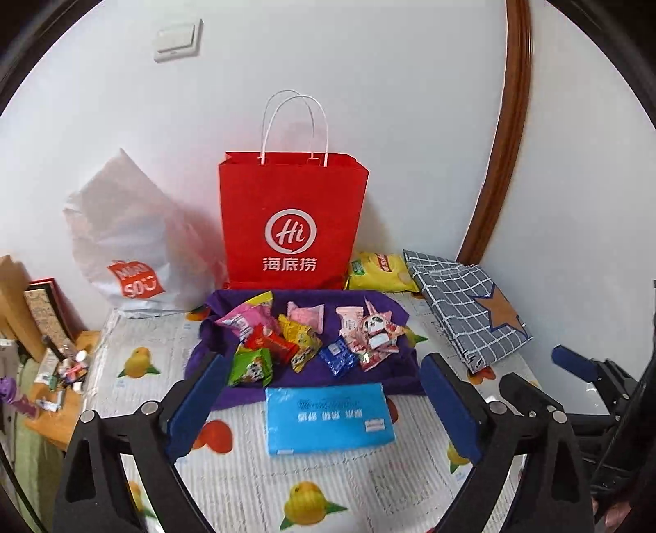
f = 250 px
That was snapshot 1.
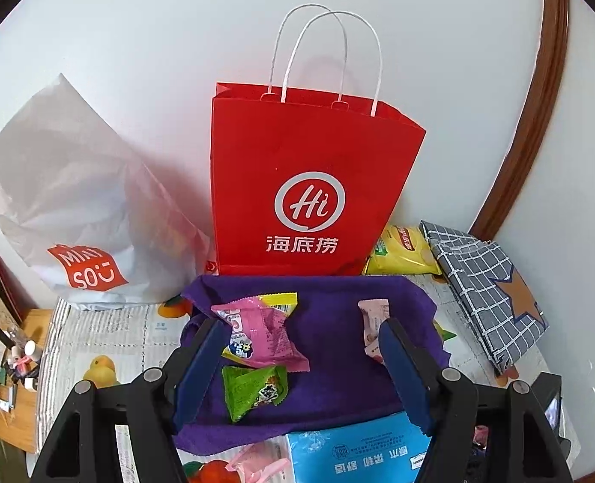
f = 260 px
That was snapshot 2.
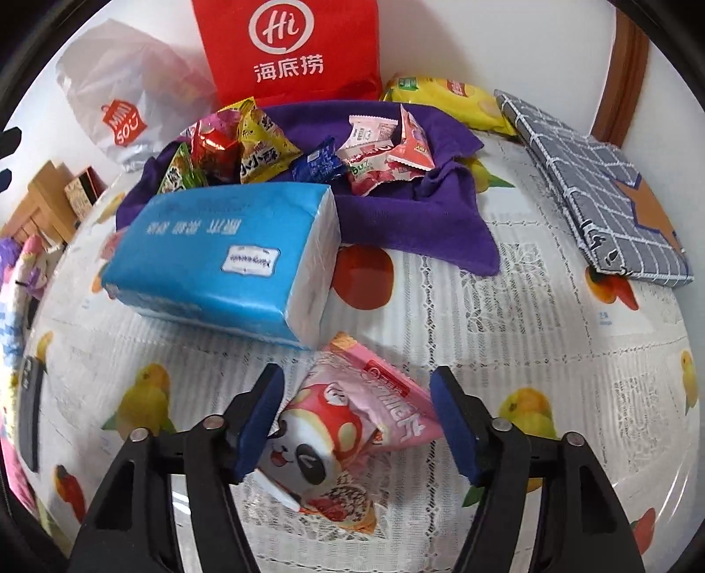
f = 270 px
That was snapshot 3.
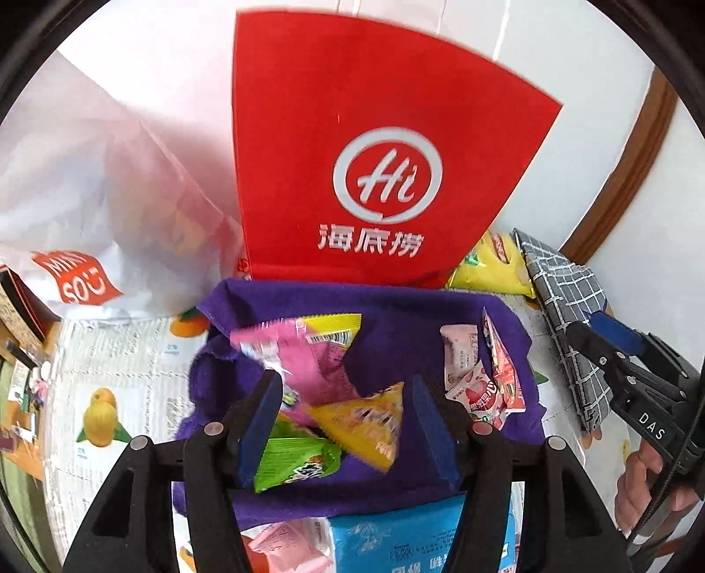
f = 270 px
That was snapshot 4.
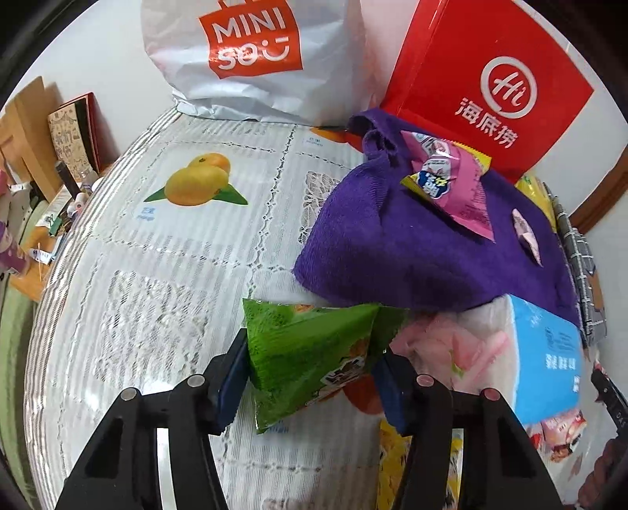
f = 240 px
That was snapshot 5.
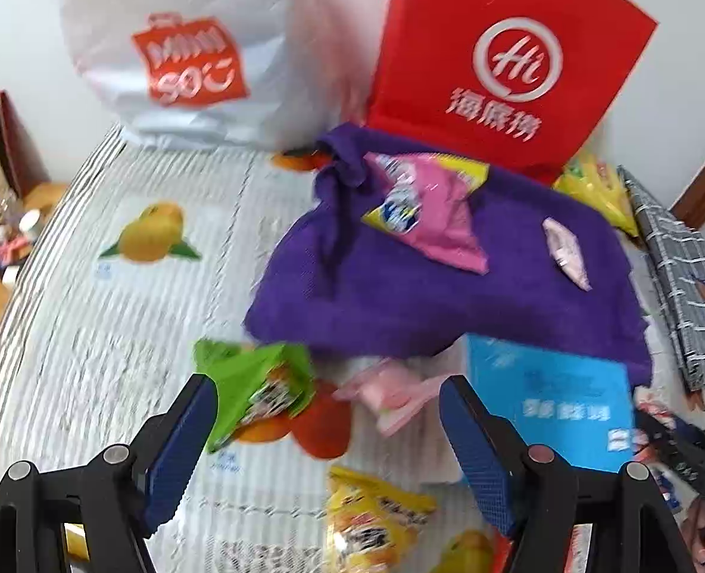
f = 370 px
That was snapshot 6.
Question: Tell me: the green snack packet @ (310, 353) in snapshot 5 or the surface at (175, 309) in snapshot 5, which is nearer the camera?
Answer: The green snack packet @ (310, 353) in snapshot 5.

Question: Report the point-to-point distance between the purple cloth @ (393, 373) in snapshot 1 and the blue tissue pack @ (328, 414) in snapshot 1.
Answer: 0.156 metres.

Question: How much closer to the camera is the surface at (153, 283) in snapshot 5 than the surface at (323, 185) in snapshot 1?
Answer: 0.228 metres.

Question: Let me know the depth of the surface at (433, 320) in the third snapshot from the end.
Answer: 0.297 metres.

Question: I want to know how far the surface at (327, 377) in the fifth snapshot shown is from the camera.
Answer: 0.093 metres.

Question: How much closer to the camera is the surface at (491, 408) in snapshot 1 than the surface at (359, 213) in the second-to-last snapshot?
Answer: 0.072 metres.

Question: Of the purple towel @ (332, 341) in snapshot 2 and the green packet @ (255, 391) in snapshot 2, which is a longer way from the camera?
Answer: The purple towel.

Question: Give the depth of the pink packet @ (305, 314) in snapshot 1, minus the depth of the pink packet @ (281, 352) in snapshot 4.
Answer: 0.249 metres.

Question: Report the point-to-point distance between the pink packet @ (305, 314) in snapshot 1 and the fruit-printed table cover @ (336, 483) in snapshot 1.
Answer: 0.280 metres.

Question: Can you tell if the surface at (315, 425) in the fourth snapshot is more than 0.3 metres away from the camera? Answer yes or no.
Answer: No.

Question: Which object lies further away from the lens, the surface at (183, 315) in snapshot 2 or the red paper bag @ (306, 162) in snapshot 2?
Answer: The surface at (183, 315) in snapshot 2.

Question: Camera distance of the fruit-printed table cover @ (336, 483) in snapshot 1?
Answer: 0.248 metres.

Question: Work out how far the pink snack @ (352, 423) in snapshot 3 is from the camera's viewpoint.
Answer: 0.093 metres.

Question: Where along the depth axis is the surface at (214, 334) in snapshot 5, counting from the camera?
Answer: 0.127 metres.

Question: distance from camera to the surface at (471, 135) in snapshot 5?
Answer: 0.213 metres.

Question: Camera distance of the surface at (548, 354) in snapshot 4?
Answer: 0.316 metres.

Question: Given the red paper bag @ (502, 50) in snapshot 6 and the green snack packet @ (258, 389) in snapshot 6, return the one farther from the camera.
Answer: The red paper bag.

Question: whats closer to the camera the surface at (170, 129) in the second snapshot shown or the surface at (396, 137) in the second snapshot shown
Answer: The surface at (396, 137) in the second snapshot shown.

